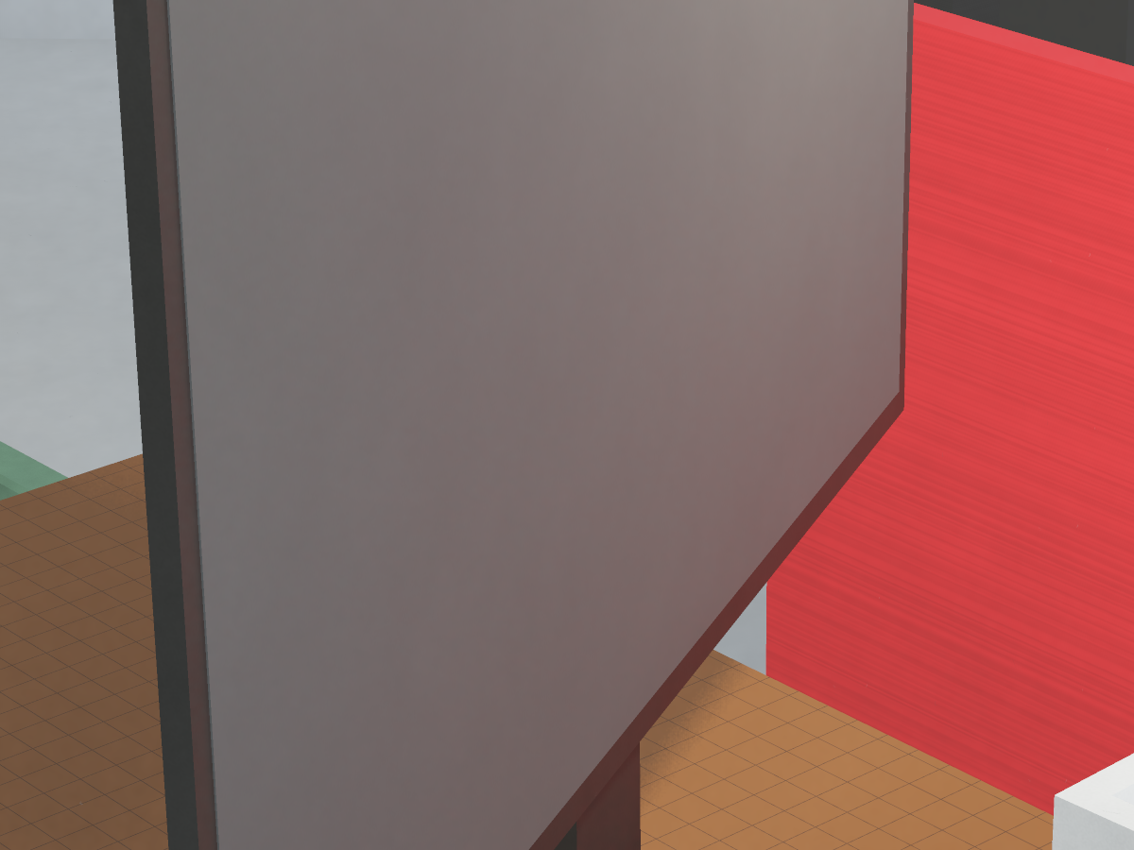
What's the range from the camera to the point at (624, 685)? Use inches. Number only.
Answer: 43.9
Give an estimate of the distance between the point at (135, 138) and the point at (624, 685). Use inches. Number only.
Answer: 14.9
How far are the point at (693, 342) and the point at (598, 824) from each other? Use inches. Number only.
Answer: 6.1
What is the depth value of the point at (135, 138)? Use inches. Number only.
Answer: 30.7
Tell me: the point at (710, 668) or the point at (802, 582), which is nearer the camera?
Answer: point at (710, 668)
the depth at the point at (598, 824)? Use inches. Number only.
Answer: 44.9
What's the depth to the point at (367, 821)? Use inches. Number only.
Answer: 37.0
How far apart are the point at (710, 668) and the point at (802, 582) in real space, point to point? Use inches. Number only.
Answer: 20.2
